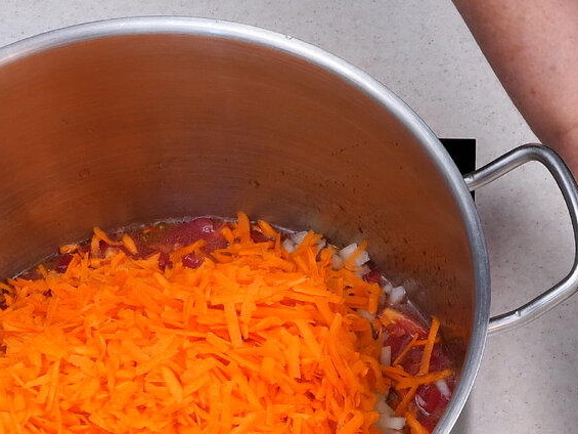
Query: I'd like the distance from the camera to the pot rim near (x=46, y=46).
A. 0.337 metres
B. 1.163 metres
C. 0.770 metres
D. 0.510 metres
Result: C.
Query: Find the distance between the pot handle near (x=577, y=225) and the camera.
A. 0.728 metres
B. 1.372 metres
Result: A.
